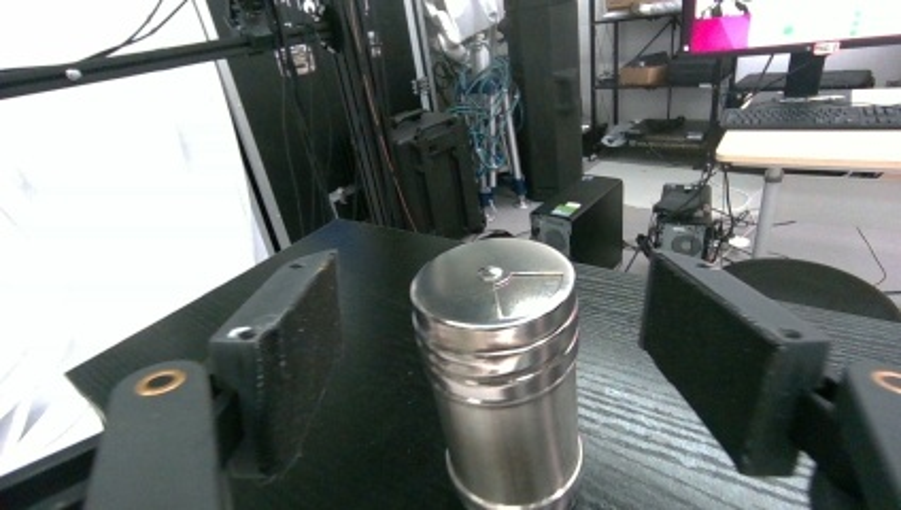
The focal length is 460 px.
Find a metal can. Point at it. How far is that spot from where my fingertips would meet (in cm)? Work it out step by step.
Where the fingertips would meet: pixel (486, 280), depth ≈ 11.2 cm
Metal can: pixel (491, 292), depth ≈ 11.1 cm
Ahead = object depth − fingertip depth = 11.1 − 11.2 = -0.1 cm
Right of the fingertips ≈ 0.1 cm
Down from the fingertips ≈ 0.3 cm
Total distance = √(ahead² + right² + down²) = √((-0.1)² + 0.1² + 0.3²) = 0.3 cm
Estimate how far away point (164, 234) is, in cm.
158.7
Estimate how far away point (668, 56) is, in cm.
265.3
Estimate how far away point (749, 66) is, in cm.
248.1
